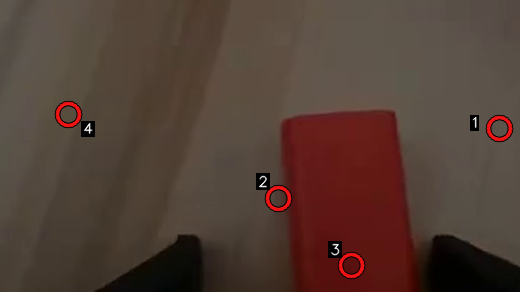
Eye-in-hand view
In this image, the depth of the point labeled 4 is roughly 11.5 centimetres.
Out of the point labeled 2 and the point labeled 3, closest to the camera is the point labeled 3.
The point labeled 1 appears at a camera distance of 11.1 centimetres.
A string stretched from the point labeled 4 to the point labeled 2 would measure 5.2 centimetres.
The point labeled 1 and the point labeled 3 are 5.3 centimetres apart.
